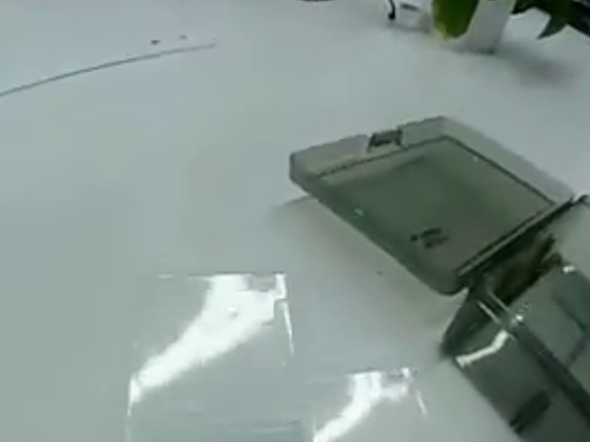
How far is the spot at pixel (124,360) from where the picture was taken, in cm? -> The depth is 18.1 centimeters.
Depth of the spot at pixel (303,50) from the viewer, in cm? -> Roughly 50.7 centimeters from the viewpoint.
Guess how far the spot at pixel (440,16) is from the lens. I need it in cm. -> About 61.3 centimeters.
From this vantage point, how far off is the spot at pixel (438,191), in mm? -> It's about 273 millimeters away.
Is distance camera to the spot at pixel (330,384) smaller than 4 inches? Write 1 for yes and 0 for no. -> 0
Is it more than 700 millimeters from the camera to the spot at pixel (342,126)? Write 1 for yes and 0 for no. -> 0
